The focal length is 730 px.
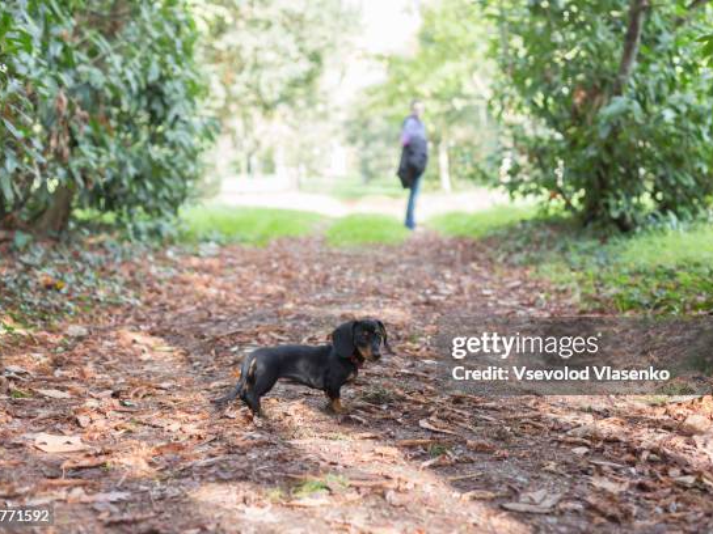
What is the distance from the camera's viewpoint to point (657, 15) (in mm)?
9793

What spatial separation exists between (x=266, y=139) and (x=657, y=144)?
28.7 meters

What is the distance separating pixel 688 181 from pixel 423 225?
26.4ft

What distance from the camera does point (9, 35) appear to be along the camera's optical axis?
5320mm

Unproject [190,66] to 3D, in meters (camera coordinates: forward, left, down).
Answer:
(11.35, 2.57, -3.12)

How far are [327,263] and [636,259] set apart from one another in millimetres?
4636

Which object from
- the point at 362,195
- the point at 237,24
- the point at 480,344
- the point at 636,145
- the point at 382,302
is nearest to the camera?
the point at 480,344

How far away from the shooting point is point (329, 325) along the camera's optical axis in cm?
675

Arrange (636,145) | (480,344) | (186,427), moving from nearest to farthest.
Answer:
(186,427)
(480,344)
(636,145)

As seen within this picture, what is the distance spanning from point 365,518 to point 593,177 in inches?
342

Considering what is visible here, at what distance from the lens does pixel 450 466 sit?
12.0 feet

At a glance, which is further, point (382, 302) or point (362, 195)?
point (362, 195)

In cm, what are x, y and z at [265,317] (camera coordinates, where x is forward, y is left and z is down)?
(730, 91, 50)

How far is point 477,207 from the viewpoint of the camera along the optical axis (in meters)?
21.6

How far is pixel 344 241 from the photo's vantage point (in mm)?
14019

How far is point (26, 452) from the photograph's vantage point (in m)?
3.75

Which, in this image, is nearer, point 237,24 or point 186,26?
point 186,26

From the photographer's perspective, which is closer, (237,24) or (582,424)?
(582,424)

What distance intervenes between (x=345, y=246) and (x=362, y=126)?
4718cm

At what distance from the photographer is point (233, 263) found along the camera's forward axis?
1126 centimetres

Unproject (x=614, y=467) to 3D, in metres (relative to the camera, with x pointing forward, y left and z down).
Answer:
(3.61, -1.28, 1.00)

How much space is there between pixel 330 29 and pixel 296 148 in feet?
47.6

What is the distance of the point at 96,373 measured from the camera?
539 cm
